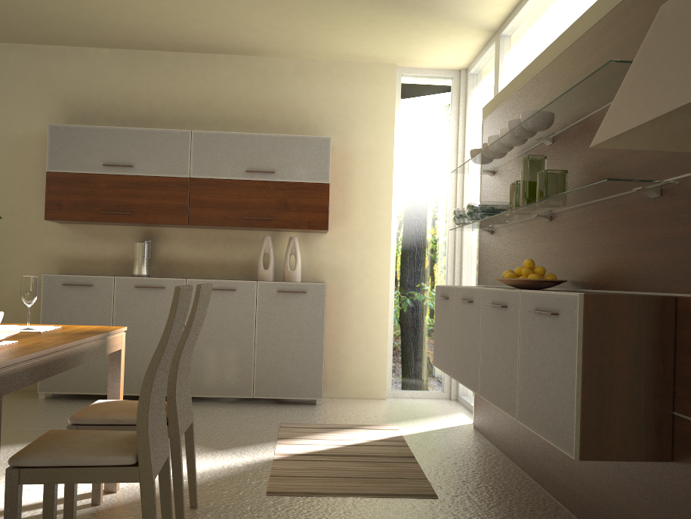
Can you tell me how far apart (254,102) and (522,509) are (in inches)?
162

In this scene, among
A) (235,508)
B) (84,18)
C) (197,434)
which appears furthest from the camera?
(84,18)

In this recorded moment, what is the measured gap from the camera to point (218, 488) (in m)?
3.30

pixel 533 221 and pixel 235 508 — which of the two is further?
pixel 533 221

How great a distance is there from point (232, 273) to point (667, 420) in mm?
4162

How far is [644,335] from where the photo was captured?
230 cm

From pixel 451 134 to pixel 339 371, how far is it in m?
2.37

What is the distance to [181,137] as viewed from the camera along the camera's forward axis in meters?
5.53

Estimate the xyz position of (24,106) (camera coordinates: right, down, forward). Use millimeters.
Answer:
(-2772, -1317, 5788)

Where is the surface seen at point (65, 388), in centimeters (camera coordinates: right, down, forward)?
(-228, 105, 541)

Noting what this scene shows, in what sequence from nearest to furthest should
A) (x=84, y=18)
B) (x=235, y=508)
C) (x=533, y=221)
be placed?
(x=235, y=508) → (x=533, y=221) → (x=84, y=18)

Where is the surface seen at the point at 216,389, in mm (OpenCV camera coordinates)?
(-1063, 1069, 5492)

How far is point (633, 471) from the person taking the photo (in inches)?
101

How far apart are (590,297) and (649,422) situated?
0.48 metres

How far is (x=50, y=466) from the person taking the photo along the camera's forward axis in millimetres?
2093

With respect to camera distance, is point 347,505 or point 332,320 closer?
point 347,505

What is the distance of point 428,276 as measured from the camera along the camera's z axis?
20.0ft

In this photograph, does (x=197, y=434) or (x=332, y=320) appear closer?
(x=197, y=434)

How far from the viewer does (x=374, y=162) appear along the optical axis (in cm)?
597

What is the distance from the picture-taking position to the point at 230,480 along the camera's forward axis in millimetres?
3432

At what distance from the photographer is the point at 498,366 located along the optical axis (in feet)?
10.4

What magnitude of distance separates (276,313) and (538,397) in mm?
3197

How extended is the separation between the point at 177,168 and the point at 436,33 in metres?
2.35
